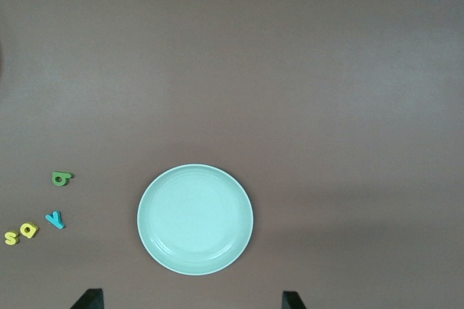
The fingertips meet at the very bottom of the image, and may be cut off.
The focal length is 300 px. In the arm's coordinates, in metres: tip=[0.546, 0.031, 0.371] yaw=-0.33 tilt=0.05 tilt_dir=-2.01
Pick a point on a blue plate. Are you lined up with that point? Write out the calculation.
Blue plate: at (195, 215)
Where the gripper would land: (208, 186)
Error right in the picture ~ -0.024 m
Error up in the picture ~ -0.051 m
Picture right, in the arm's axes = (cos(yaw), sin(yaw)) = (cos(-0.33), sin(-0.33)) = (0.946, -0.324)
Picture up, in the arm's axes = (-sin(yaw), cos(yaw)) = (0.324, 0.946)
Move = error right * picture right + error up * picture up = -0.024 * (0.946, -0.324) + (-0.051) * (0.324, 0.946) = (-0.039, -0.040) m
Goal = tip + move = (0.546, 0.031) + (-0.039, -0.040) = (0.507, -0.009) m
Distance to move = sqrt((-0.039)**2 + (-0.040)**2) = 0.056 m
Lined up (within 0.02 m)? 0.056 >= 0.02, so no
